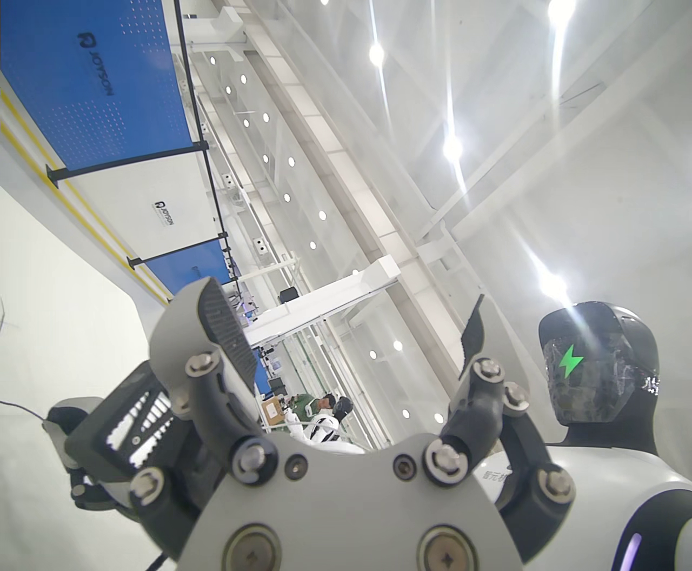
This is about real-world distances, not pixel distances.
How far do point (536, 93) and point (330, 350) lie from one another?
6.407 metres

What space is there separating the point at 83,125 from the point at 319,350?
20.504 feet

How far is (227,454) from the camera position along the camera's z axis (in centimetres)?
6.8

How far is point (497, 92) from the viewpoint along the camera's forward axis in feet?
10.545

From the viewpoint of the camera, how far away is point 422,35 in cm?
363.9

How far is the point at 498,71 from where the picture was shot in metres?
3.111

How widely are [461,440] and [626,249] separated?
4.158m

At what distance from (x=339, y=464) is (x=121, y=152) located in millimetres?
2565

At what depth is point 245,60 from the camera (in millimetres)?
6276

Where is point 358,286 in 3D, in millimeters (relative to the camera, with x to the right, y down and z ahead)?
(151, 12, 5337)

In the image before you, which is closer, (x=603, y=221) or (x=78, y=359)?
(x=78, y=359)

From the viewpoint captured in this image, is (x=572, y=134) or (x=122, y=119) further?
(x=572, y=134)

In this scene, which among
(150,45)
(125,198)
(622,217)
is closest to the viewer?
(150,45)

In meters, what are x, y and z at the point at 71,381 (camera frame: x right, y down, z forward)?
(-0.402, 0.137, 0.342)

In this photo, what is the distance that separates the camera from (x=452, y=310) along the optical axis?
16.915 ft

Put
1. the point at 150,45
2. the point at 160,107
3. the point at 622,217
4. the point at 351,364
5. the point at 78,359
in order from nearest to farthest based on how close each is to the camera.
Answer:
the point at 78,359 → the point at 150,45 → the point at 160,107 → the point at 622,217 → the point at 351,364

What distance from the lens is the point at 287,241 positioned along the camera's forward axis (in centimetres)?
739.0

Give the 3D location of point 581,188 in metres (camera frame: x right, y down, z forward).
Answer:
(2.779, -1.181, 2.955)

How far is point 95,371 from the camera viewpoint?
406mm

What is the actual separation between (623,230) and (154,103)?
458.2 cm

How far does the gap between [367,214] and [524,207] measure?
9.217 feet

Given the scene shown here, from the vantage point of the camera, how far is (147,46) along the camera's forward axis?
1.349 metres

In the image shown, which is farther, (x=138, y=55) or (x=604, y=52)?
(x=604, y=52)
